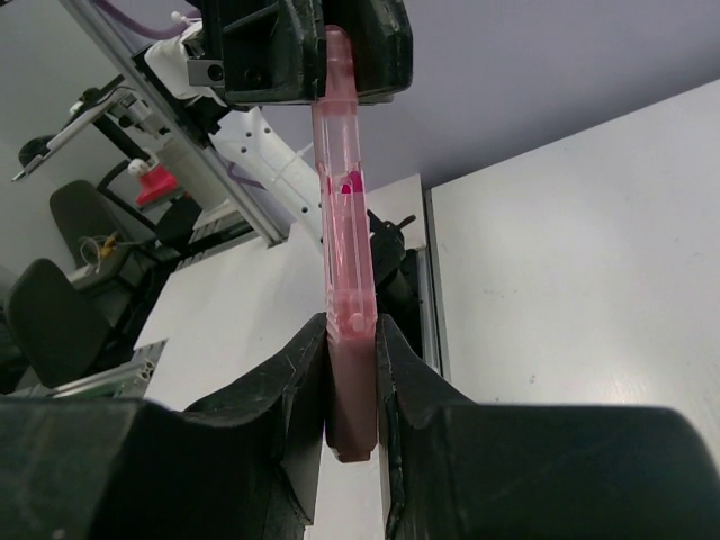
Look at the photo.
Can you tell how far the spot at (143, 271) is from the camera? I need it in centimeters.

That's 302.8 centimeters.

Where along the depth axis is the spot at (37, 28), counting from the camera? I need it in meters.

That's 2.058 meters.

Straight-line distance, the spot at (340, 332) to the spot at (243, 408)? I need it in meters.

I'd say 0.058 meters.

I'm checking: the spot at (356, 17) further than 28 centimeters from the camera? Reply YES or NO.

NO.

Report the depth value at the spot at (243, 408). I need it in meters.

That's 0.071 meters.

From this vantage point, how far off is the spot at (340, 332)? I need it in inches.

The depth is 5.1 inches.

